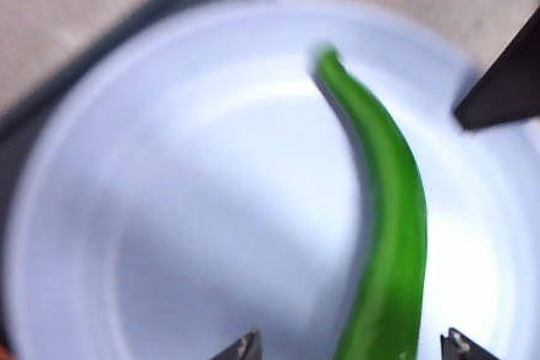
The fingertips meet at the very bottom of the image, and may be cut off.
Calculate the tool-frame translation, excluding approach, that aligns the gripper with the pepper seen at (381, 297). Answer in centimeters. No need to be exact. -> Right by 1 cm, down by 3 cm.
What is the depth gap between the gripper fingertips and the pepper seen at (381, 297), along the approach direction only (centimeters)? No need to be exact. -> Approximately 8 cm.
